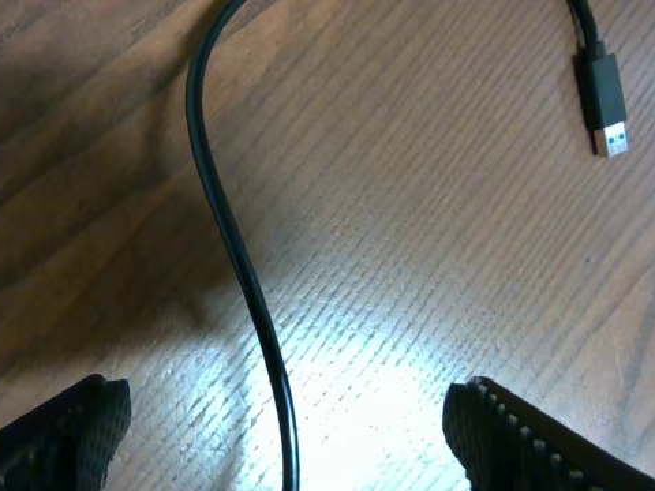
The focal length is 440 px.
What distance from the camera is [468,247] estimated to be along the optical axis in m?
0.173

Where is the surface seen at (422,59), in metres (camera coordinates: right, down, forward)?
(0.033, -0.066, 0.160)

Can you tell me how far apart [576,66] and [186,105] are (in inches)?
6.24

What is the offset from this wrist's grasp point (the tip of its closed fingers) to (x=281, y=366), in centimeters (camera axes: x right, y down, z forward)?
(-0.5, 0.4, 4.3)

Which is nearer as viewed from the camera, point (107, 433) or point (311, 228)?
point (107, 433)

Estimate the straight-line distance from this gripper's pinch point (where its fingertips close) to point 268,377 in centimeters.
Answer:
5.1

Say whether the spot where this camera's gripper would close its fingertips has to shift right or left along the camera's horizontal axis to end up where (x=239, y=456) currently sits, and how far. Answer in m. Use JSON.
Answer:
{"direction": "left", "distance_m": 0.020}

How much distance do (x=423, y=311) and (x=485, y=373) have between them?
0.039m

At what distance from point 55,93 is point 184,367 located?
0.285 feet

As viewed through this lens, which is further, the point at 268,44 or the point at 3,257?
the point at 268,44

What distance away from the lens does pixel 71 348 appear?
0.394ft

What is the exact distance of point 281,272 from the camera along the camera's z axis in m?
0.144

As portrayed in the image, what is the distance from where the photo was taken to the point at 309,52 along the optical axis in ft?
0.469

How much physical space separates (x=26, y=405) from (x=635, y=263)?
243 mm

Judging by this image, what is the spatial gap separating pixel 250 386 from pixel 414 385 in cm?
6.2

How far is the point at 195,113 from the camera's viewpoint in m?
0.127

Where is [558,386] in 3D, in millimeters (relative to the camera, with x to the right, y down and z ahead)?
(98, 60, 196)

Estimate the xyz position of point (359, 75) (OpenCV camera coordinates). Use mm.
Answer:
(10, -57, 151)

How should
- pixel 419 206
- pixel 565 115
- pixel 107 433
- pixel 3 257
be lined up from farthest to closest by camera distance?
pixel 565 115 → pixel 419 206 → pixel 3 257 → pixel 107 433

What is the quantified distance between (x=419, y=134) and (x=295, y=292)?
0.235 feet

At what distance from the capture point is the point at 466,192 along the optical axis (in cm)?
17.1

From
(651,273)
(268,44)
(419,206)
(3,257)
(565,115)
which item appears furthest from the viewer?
(651,273)

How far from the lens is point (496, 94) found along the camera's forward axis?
17.3 cm

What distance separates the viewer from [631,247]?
208mm

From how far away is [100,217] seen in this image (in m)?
0.121

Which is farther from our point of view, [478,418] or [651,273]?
[651,273]

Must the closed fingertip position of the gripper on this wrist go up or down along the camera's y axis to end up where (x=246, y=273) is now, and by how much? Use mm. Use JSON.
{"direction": "up", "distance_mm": 25}
